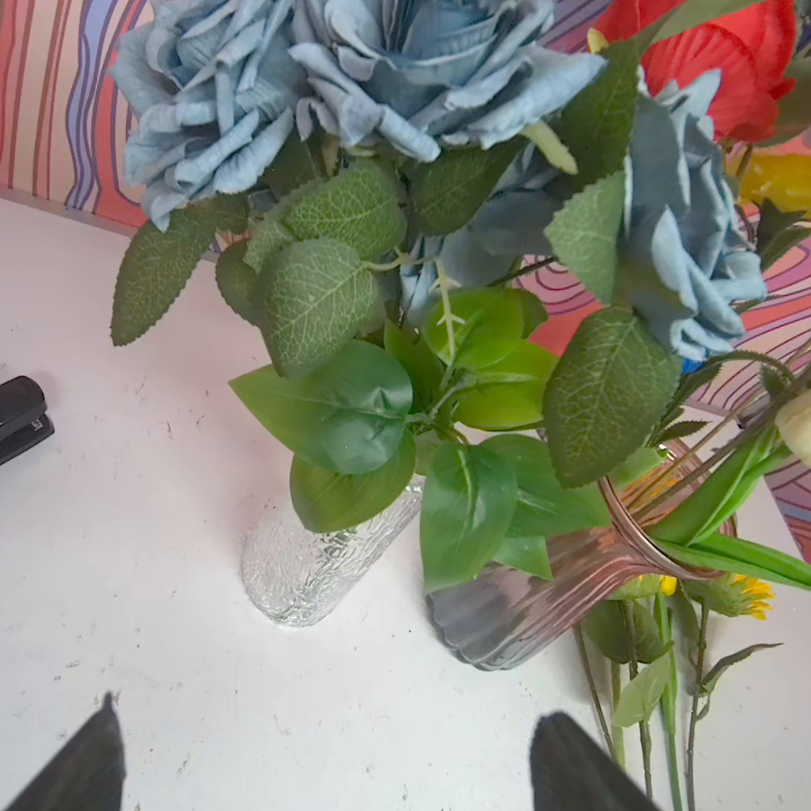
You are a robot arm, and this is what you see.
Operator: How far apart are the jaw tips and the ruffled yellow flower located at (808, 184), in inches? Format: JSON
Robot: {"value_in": 13.1}
